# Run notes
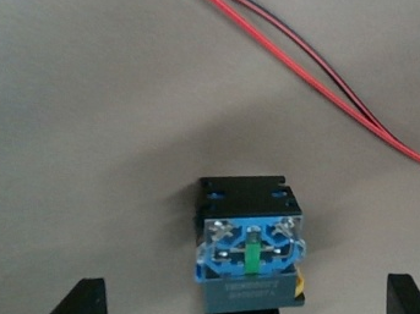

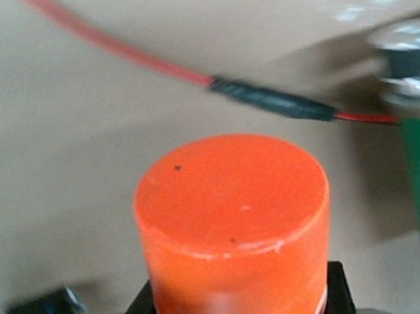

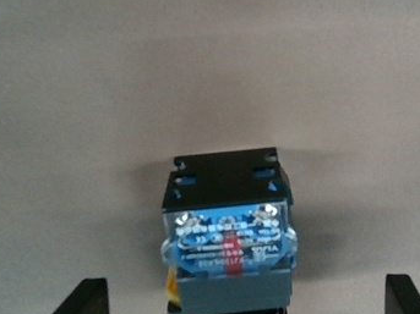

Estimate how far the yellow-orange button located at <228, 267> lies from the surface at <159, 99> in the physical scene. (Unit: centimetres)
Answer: roughly 5.2 cm
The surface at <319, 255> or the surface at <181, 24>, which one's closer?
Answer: The surface at <181, 24> is the nearer one.
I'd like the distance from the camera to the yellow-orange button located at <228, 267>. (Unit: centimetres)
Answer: The camera is 13.6 cm from the yellow-orange button located at <228, 267>.
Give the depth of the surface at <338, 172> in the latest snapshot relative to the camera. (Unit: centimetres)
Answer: Around 15.3 cm.
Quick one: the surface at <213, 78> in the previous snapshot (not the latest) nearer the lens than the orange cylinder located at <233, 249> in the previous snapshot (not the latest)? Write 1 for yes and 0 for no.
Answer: 0
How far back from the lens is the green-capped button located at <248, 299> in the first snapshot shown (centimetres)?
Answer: Somewhere near 17.0 cm.
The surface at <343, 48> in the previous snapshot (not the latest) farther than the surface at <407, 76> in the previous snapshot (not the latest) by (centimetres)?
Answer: 6.0 cm, approximately.
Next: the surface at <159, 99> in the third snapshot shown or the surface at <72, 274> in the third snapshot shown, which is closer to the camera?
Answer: I'd say the surface at <159, 99> in the third snapshot shown.
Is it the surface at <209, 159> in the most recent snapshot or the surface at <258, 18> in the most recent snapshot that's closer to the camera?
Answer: The surface at <258, 18> in the most recent snapshot, I think.
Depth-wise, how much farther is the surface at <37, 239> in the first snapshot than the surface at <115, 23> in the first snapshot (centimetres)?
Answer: The surface at <37, 239> in the first snapshot is farther by 3.3 cm.
